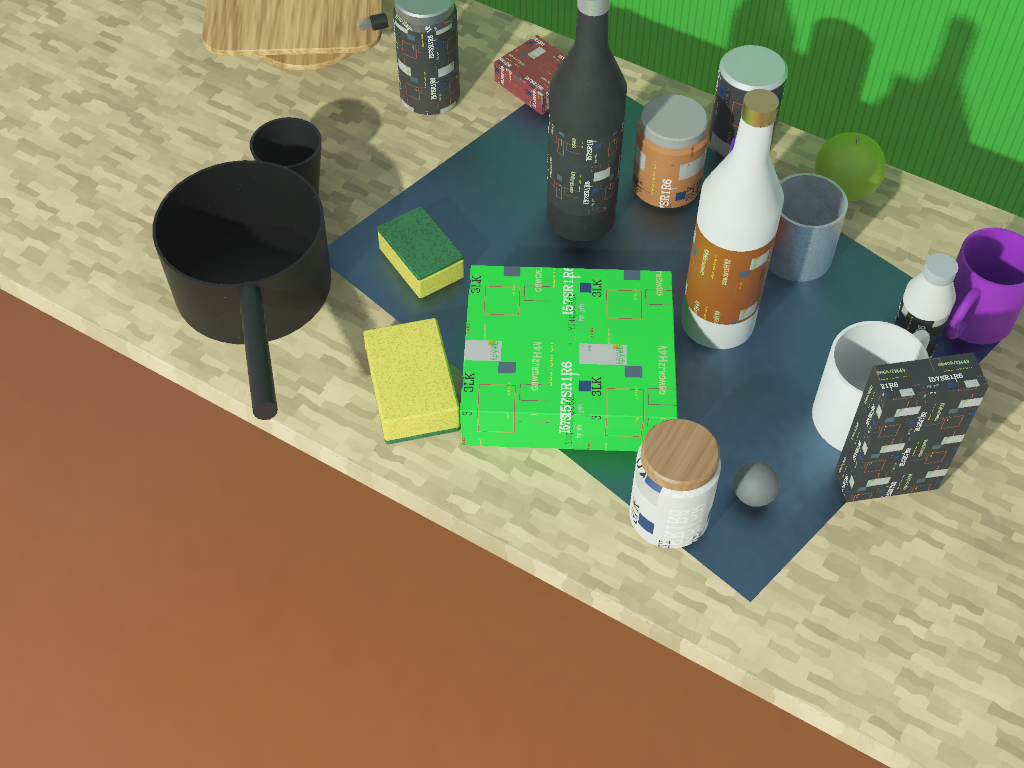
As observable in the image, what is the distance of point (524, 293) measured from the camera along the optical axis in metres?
1.353

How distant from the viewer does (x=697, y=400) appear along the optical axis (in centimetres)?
135.0

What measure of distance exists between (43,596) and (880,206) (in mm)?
1493

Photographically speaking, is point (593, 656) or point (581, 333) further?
point (593, 656)

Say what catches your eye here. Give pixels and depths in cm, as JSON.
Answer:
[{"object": "plug", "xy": [373, 22], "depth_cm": 151.0}]

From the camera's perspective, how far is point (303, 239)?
146.8cm

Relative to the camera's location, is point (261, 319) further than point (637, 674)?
No

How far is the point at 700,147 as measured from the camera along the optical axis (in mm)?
1435

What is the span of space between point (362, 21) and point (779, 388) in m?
0.612

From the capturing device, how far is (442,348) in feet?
4.390

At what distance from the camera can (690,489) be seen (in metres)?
1.170

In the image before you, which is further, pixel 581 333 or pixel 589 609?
pixel 589 609

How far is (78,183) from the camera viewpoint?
1.522 metres

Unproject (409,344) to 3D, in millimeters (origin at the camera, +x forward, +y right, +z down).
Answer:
(1341, -101, -39)

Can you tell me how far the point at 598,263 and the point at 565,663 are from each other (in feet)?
3.026

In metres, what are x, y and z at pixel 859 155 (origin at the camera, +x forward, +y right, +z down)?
(1.454, 0.370, -0.244)

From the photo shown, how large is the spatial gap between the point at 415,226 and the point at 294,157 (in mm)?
179

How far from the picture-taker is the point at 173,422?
8.022ft
